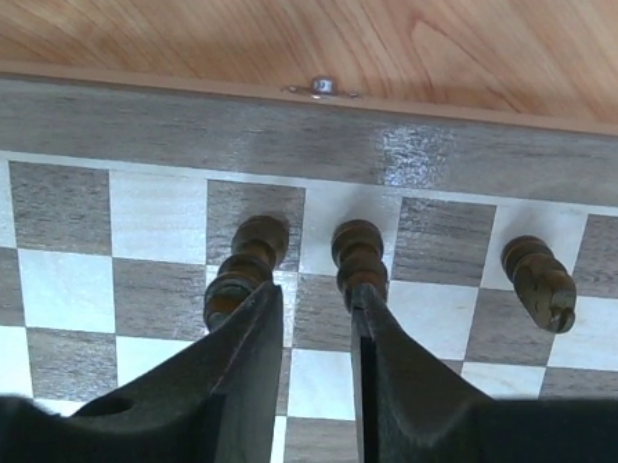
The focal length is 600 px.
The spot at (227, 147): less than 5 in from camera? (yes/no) No.
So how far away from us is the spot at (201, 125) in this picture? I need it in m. 0.181 m.
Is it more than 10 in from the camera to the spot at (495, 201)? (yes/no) No.
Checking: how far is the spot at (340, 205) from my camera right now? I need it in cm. 18.9 cm.
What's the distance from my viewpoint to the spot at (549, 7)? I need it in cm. 18.6 cm.
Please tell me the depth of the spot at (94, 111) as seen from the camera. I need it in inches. 7.1 in.
